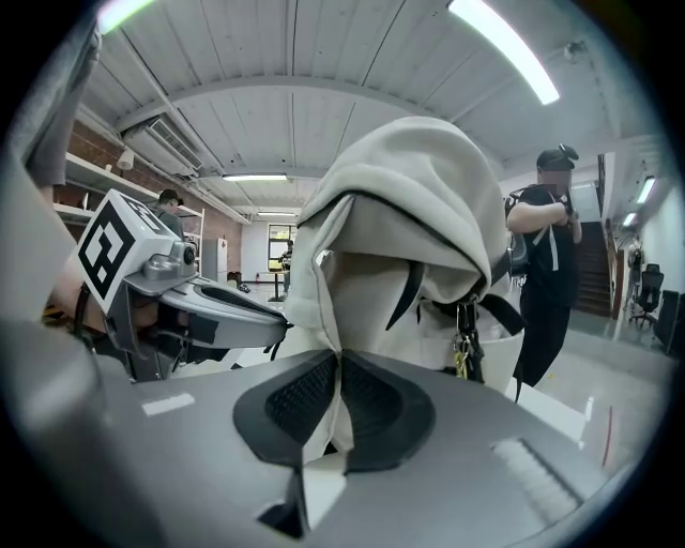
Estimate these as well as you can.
which is deeper the spot at pixel <280, 231> or the bag seen at <412, 203>
The spot at pixel <280, 231>
what depth is the spot at pixel <484, 343> at
No need to be exact.
116 mm
What's the depth of the spot at pixel <445, 139> in this frame? No need to be exact.
93 mm
Okay, the spot at pixel <250, 178> versus the spot at pixel <214, 297>: which one's closer to the camera?
The spot at pixel <214, 297>
From the camera's point of view, is the spot at pixel <244, 241> more than 6900 mm away?
Nope
How far is the spot at pixel <450, 292> from me, looking through this camera? No need to be exact.
131 mm
